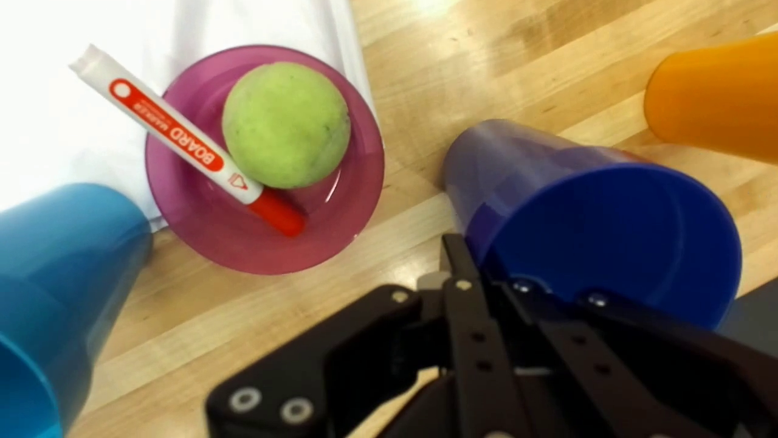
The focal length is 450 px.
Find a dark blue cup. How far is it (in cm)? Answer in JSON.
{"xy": [581, 218], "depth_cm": 20.0}
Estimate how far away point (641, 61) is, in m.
0.299
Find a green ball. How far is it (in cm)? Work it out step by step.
Position in the image: (284, 119)
Edge pixels: (222, 125), (350, 125)
Size in the image = 350 - 222 = 128 px
Actual size ≈ 6.1 cm
Depth = focal length * actual size / size in the image = 450 * 6.1 / 128 = 21.4 cm
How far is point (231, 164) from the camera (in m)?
0.226
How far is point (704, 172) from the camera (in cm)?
33.1
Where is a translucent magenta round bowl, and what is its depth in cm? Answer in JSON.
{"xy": [211, 221], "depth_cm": 24.8}
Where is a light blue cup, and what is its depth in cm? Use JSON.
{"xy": [76, 233], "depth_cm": 19.8}
